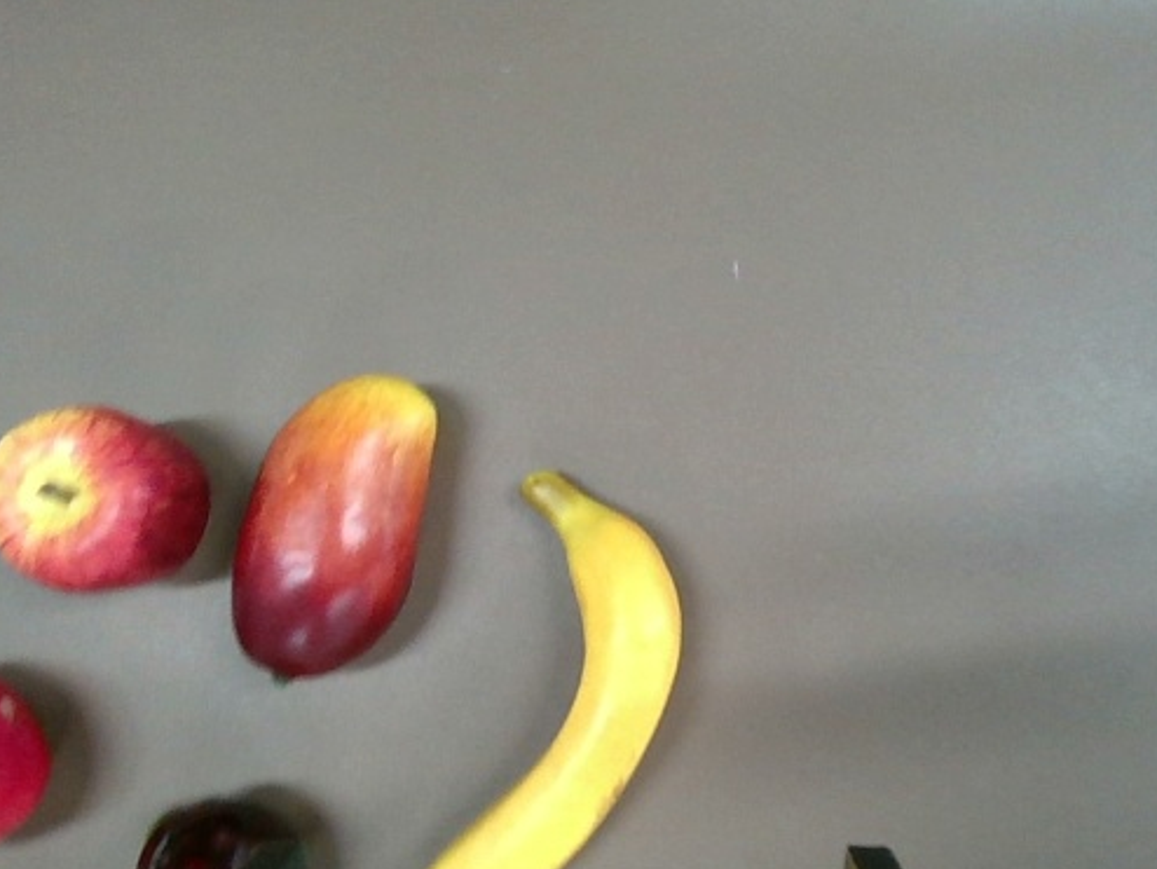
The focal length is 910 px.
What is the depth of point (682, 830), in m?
0.376
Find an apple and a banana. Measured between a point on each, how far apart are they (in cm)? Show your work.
Apple: at (92, 493), depth ≈ 31.9 cm
Banana: at (579, 708), depth ≈ 34.4 cm
Offset in the image plane ≈ 18.9 cm
Depth offset = 34.4 - 31.9 = 2.5 cm
Distance = sqrt(offset in the image plane^2 + depth offset^2) = sqrt(18.9^2 + 2.5^2) = 19.1 cm
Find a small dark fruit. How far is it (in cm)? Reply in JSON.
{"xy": [195, 860], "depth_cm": 33.1}
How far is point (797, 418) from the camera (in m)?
0.375
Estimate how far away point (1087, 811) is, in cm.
37.1
